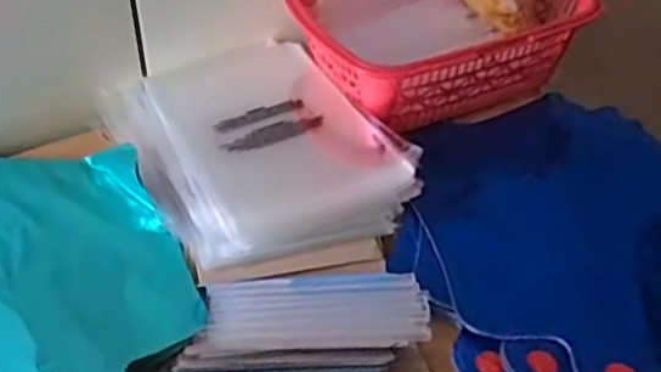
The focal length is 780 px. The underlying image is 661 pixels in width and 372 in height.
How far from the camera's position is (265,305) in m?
0.45

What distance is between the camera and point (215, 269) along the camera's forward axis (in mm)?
477

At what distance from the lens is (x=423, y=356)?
1.488 ft

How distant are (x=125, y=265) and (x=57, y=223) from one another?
0.07 meters

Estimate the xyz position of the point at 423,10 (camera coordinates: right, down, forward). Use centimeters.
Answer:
(7.8, -15.0, 67.1)

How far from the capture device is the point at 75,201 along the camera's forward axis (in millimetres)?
520

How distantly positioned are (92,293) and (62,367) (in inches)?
2.15

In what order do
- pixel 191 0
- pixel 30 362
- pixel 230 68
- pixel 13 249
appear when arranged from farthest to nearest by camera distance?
pixel 191 0, pixel 230 68, pixel 13 249, pixel 30 362

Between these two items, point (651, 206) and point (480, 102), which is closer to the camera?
point (651, 206)

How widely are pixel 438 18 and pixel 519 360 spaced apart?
13.02 inches

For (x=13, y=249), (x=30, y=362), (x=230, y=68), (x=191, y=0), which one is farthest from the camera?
(x=191, y=0)

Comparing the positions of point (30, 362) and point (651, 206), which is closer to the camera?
point (30, 362)

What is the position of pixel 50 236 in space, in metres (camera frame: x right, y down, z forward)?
(-0.183, 0.033, 0.497)

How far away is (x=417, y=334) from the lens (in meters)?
0.44

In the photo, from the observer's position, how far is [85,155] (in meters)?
0.56

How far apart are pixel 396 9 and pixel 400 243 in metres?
0.24

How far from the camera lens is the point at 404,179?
0.51m

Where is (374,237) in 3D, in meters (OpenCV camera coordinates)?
(0.027, 0.032, 0.506)

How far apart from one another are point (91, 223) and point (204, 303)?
10.7 cm

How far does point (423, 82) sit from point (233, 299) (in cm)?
21.1

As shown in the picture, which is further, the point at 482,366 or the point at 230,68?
the point at 230,68

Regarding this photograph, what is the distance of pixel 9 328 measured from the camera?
1.445ft

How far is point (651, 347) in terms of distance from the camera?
0.46 metres
